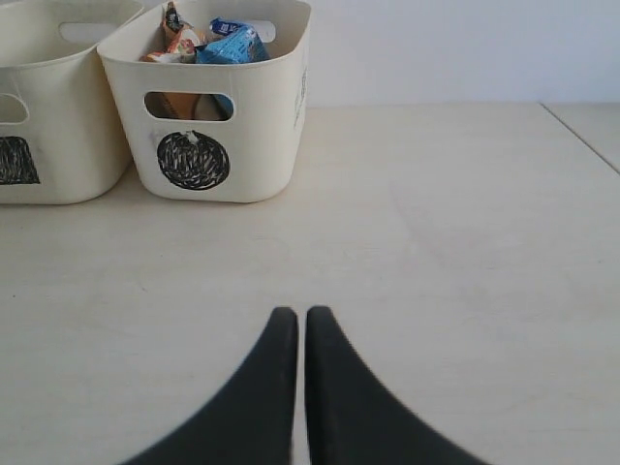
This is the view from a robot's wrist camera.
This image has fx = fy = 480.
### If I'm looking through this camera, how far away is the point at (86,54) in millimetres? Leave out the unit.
413

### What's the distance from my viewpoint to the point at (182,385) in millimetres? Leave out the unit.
310

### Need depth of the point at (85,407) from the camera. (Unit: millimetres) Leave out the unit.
297

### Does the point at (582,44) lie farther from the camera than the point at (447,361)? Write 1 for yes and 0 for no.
1

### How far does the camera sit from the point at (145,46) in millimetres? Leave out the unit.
509

